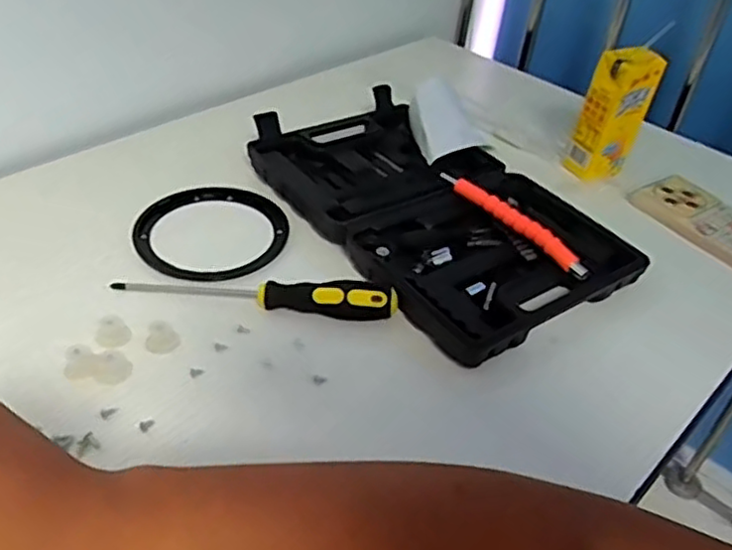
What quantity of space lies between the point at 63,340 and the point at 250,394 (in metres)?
0.146

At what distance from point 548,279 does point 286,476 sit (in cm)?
35.0

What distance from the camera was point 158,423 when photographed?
1.500 feet

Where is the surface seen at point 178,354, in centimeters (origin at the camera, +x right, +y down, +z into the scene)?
(-13.8, 5.9, 50.6)

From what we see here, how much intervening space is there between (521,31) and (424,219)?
25.01 inches

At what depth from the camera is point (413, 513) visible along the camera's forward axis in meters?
0.296

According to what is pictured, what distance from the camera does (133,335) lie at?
513 millimetres

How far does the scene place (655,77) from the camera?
710mm

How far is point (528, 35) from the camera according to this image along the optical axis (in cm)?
110.7

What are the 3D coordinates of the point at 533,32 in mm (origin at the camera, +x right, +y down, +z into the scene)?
(264, -384, 1090)

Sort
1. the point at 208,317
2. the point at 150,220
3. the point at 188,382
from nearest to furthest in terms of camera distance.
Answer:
the point at 188,382, the point at 208,317, the point at 150,220

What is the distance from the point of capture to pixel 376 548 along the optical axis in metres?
0.291

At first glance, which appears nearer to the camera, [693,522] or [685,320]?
[685,320]

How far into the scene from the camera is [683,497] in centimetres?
122.0

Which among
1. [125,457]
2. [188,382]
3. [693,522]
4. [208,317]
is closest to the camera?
[125,457]

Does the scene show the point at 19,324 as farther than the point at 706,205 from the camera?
No

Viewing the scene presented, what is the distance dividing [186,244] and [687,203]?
19.60 inches

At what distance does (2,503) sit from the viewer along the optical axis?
0.222 m

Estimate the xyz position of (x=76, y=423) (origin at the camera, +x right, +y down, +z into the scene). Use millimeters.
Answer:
(-189, 97, 449)

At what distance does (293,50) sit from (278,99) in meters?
0.542

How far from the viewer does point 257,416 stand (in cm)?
46.8

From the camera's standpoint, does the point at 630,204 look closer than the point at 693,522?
Yes

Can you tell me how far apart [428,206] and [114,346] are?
29.8cm
